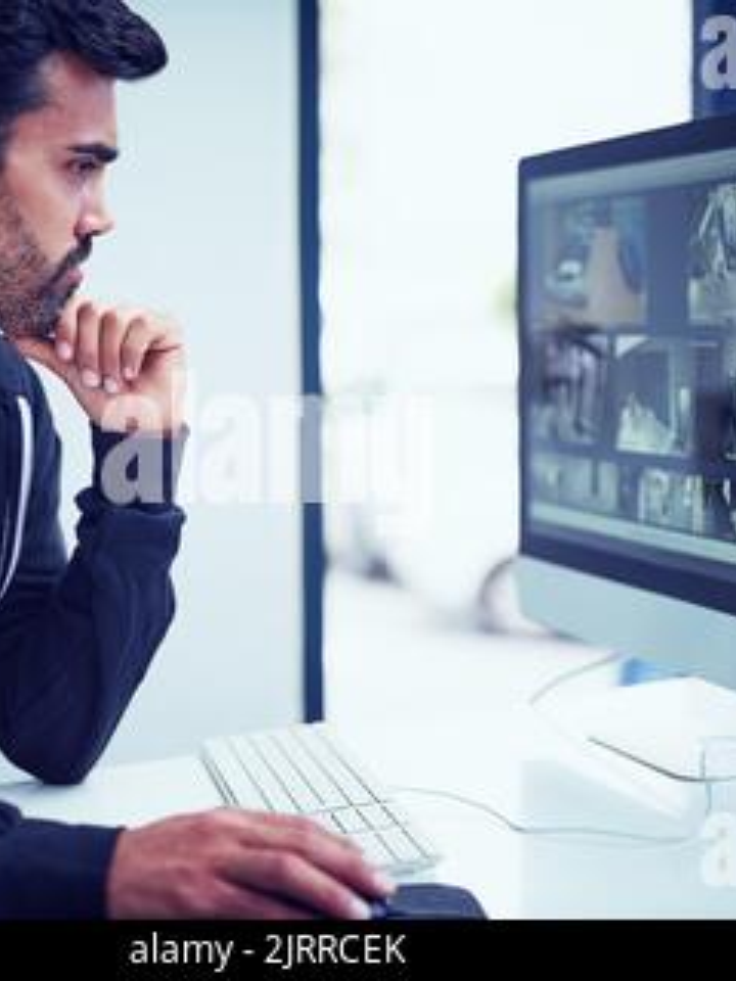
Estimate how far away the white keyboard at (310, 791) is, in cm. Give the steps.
Edge pixels: (200, 753), (438, 854)
Actual size ≈ 17.9 cm
Apparent size = √((438 - 200)² + (854 - 753)²) = 259 px
Focal length ≈ 1390 px
Distance = focal length × actual size / apparent size = 1390 × 17.9 / 259 = 96.1 cm
